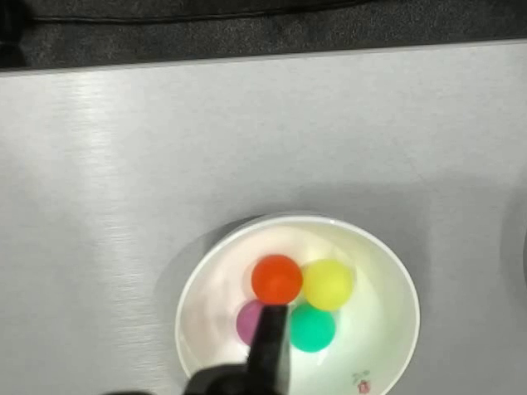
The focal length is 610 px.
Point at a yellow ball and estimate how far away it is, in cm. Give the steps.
Pixel: (328, 275)
Opposite edges: (303, 283), (353, 286)
Apparent size = sqrt((353 - 303)**2 + (286 - 283)**2) = 50 px
Physical size ~ 3.8 cm
Distance from the camera = focal length * physical size / apparent size = 610 * 3.8 / 50 = 46.4 cm
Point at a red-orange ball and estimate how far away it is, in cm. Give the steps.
Pixel: (276, 273)
Opposite edges: (251, 279), (302, 279)
Apparent size = 302 - 251 = 51 px
Physical size ~ 3.8 cm
Distance from the camera = focal length * physical size / apparent size = 610 * 3.8 / 51 = 45.5 cm
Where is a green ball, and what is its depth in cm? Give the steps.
Pixel: (309, 319)
Opposite edges: (302, 350), (319, 310)
Apparent size = sqrt((319 - 302)**2 + (350 - 310)**2) = 43 px
Physical size ~ 3.5 cm
Distance from the camera = focal length * physical size / apparent size = 610 * 3.5 / 43 = 49.7 cm
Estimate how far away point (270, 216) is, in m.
0.435
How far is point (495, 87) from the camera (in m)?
0.467
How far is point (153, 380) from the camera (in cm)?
52.5
